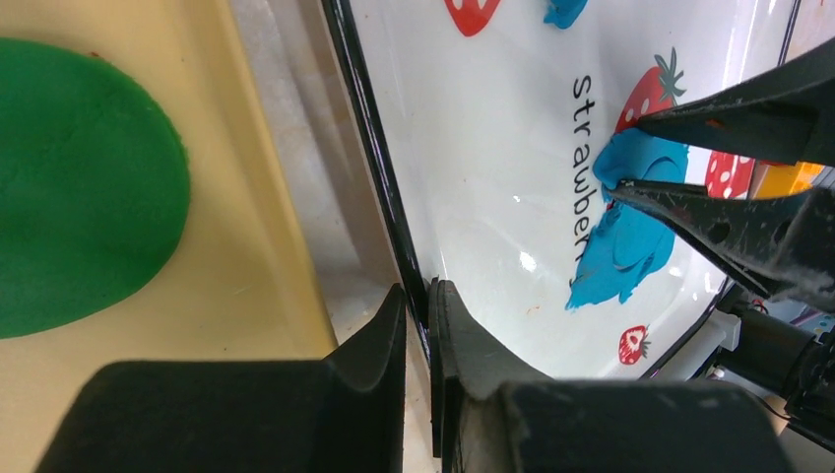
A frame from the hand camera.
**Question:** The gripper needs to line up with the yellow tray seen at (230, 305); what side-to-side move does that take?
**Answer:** It's 2 inches left.

